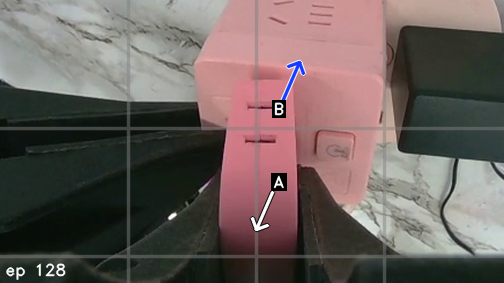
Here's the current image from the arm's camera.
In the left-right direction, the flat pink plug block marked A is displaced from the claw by 2mm left.
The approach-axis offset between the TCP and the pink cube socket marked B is 20mm.
